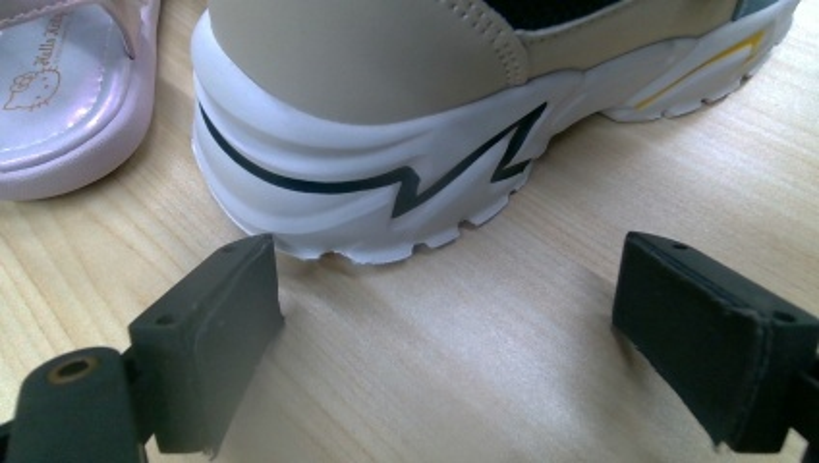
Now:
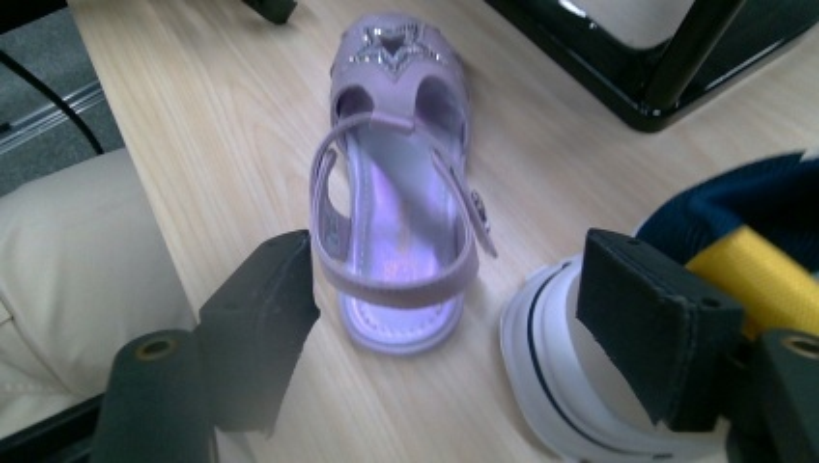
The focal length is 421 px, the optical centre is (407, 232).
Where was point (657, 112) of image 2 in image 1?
out of view
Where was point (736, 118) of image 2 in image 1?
out of view
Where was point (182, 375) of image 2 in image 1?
on the gripper
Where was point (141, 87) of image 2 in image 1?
out of view
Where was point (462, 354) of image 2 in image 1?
[159, 180]
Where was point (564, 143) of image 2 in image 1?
out of view
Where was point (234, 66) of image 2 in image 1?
out of view
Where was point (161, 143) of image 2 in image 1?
out of view
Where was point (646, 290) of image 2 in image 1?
on the gripper
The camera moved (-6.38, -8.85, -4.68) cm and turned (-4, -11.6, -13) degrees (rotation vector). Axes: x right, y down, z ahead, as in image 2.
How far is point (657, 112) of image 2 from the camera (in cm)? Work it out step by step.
Match in image 1: out of view, so can't triangulate
Depth ≈ 20.7 cm
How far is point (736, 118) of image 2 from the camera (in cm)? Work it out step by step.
Match in image 1: out of view, so can't triangulate
Depth ≈ 21.5 cm
